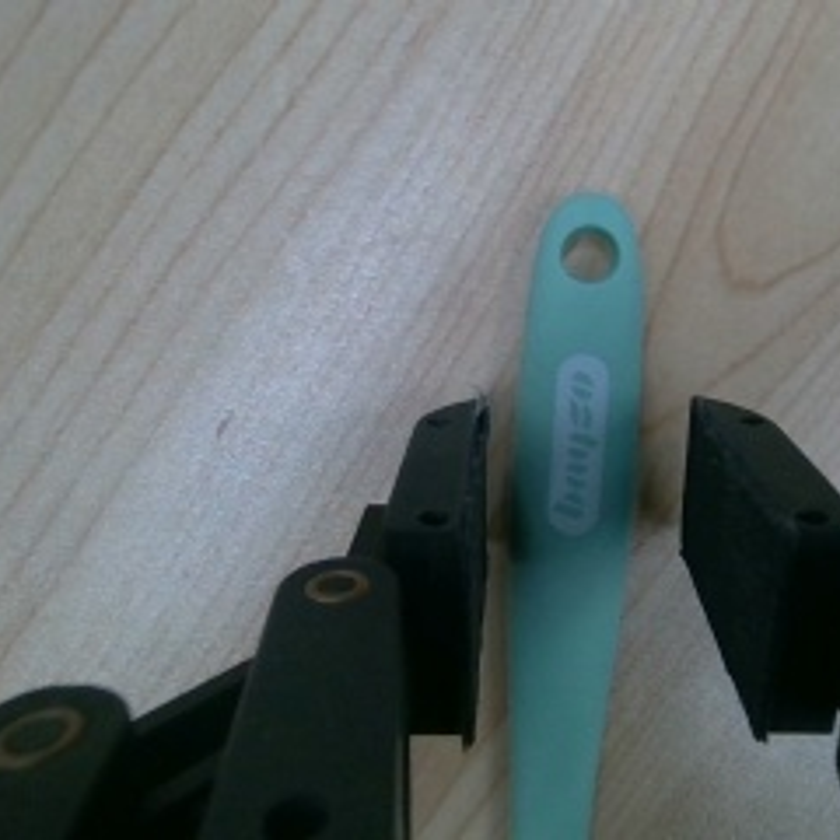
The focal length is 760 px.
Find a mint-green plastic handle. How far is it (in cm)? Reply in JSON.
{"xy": [582, 337], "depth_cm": 10.6}
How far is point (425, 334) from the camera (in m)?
0.111
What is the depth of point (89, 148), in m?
0.107
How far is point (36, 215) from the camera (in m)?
0.108
